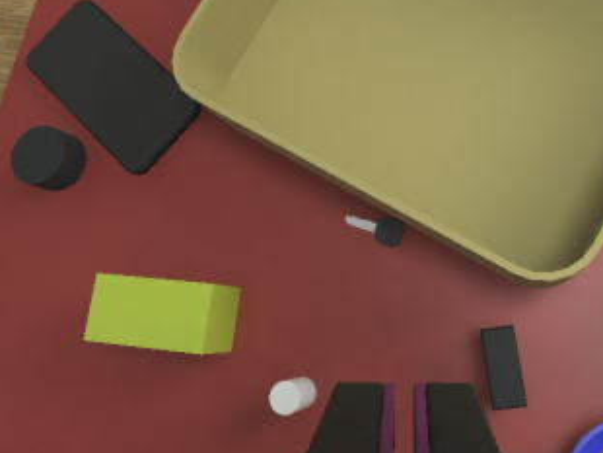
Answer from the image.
Estimate the camera's range to the block at (502, 368).
13.3 inches
What's the camera's distance to the key at (380, 230)?
16.0 inches
What's the depth to the bin at (463, 30)?
16.1 inches
How far is the block at (502, 368) to the bin at (463, 30)?
9.3 inches
